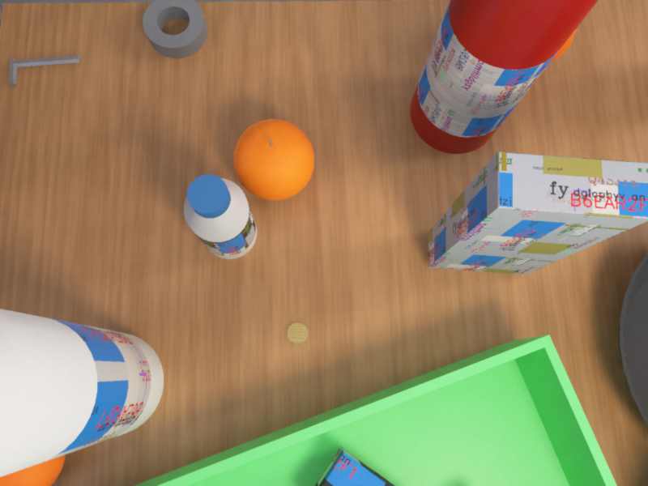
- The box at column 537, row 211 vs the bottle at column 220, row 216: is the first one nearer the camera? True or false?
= True.
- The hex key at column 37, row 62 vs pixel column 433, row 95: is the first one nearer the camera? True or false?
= False.
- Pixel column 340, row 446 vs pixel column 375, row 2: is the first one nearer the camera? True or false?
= True.
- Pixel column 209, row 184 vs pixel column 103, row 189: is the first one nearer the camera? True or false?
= True.
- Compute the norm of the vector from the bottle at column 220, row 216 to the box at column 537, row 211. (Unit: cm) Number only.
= 22.3
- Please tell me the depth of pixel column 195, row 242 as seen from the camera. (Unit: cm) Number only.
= 51.0
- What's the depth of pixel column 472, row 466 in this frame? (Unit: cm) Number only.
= 46.9
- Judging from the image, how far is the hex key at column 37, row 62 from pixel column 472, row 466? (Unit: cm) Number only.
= 55.7
